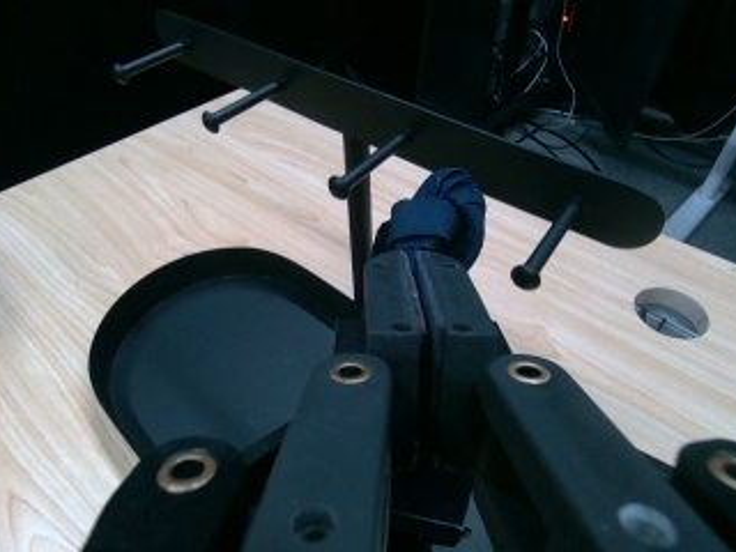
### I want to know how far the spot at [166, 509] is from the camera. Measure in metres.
roughly 0.053 m

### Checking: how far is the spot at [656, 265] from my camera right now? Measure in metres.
roughly 0.393 m

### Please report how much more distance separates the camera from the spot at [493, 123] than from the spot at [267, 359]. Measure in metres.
roughly 1.352 m

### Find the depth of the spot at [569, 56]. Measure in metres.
roughly 1.784 m

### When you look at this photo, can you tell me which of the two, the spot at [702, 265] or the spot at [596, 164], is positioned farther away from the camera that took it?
the spot at [596, 164]

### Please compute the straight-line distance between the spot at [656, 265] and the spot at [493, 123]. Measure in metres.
roughly 1.405 m

